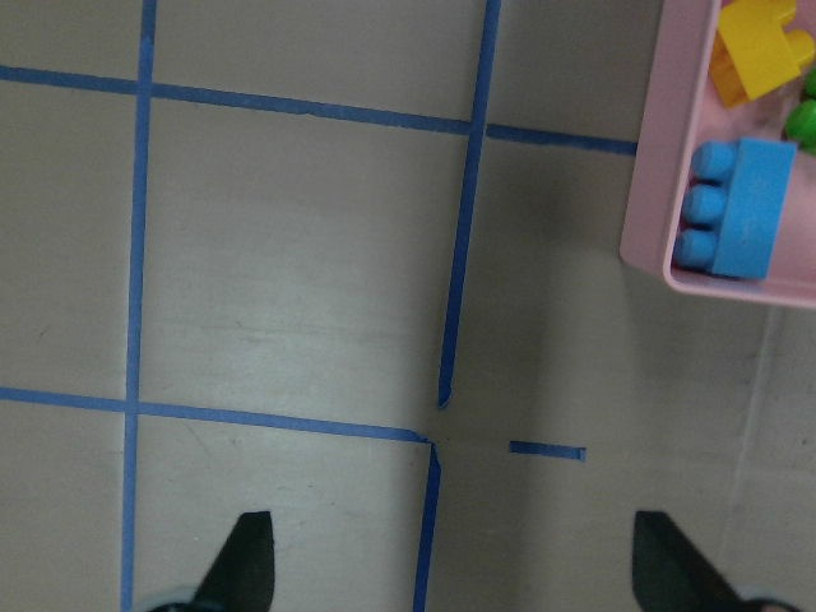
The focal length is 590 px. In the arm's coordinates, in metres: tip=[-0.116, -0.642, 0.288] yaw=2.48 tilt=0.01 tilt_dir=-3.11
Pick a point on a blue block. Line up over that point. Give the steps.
Blue block: at (732, 209)
Going straight down, the gripper lands at: (428, 342)
Gap right in the picture ≈ 0.208 m
Gap up in the picture ≈ 0.094 m
Picture right, in the arm's axes = (cos(yaw), sin(yaw)) = (cos(2.48), sin(2.48)) = (-0.789, 0.614)
Picture up, in the arm's axes = (-sin(yaw), cos(yaw)) = (-0.614, -0.789)
Move = gap right × picture right + gap up × picture up = 0.208 × (-0.789, 0.614) + 0.094 × (-0.614, -0.789) = (-0.222, 0.054) m
Goal = tip + move = (-0.116, -0.642) + (-0.222, 0.054) = (-0.338, -0.588) m
Length of the move = √((-0.222)² + 0.054²) = 0.228 m
Lined up before moving (within 0.02 m)? 0.228 ≥ 0.02, so no
